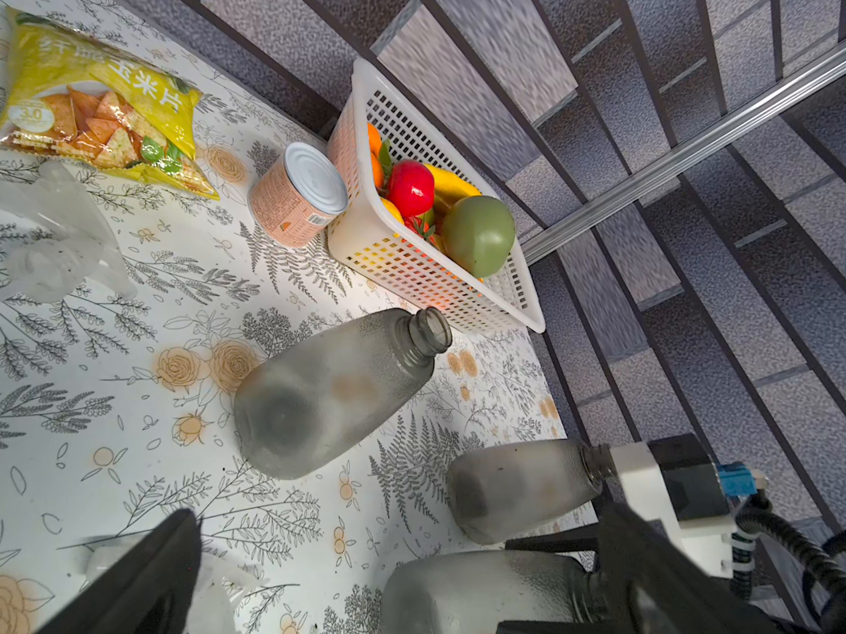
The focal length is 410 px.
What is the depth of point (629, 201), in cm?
84.0
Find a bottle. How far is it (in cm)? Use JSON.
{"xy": [330, 388], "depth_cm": 23.9}
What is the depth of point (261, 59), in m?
0.50
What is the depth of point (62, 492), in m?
0.20
